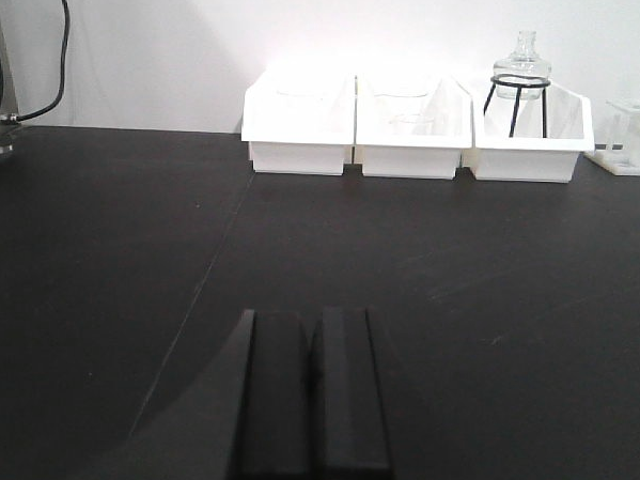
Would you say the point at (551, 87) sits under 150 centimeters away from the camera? yep
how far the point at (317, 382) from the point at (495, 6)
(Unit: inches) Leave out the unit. 34.2
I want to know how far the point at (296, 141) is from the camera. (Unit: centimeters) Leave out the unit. 70.9
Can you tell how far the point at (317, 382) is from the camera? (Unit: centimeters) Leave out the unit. 9.1
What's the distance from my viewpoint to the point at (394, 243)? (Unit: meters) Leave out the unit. 0.565
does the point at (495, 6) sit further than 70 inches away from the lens nope
